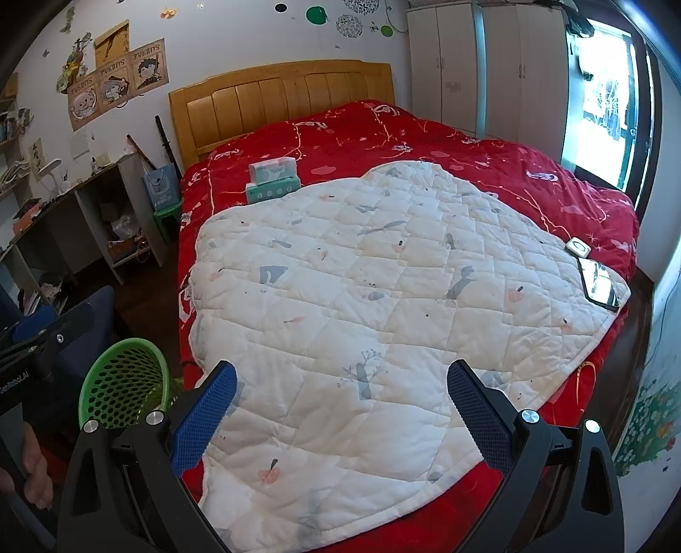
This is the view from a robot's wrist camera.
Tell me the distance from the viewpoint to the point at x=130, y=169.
112.4 cm
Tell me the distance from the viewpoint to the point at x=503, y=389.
22.8 cm
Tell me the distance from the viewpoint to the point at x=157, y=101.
111.9 cm
